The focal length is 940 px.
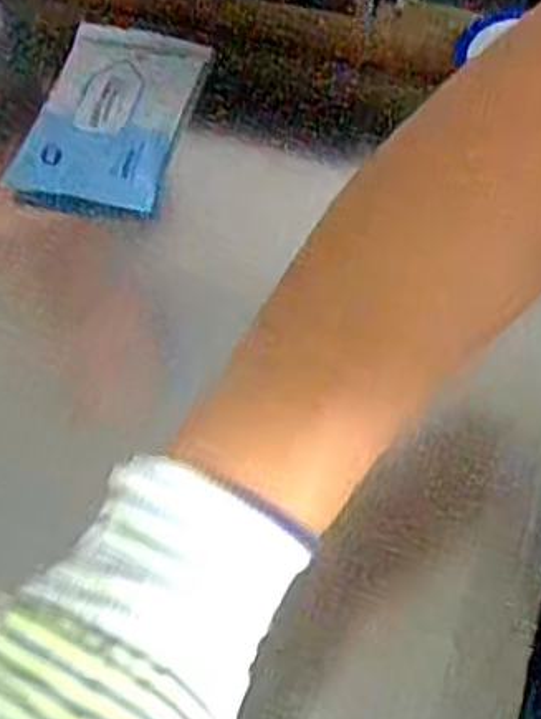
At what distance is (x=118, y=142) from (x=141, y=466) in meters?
0.34

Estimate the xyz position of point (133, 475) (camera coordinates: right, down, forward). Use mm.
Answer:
(-38, 32, 271)

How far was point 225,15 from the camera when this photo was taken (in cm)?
64.0

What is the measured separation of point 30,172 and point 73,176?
26 mm

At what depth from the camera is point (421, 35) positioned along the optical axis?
560mm

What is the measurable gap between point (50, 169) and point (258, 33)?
18.8cm

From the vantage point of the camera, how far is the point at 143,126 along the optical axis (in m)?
0.57

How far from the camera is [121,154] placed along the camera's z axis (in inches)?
21.92

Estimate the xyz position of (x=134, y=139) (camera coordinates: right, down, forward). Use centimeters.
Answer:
(-8.1, -13.2, 56.4)

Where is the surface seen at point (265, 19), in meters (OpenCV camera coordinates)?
(-0.004, -0.232, 0.630)

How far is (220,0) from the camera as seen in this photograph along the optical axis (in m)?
0.63

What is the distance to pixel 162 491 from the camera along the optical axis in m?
0.26

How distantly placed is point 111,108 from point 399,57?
18.5 centimetres

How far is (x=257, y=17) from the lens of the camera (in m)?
0.64

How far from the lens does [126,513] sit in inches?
10.42

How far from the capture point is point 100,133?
0.56 m
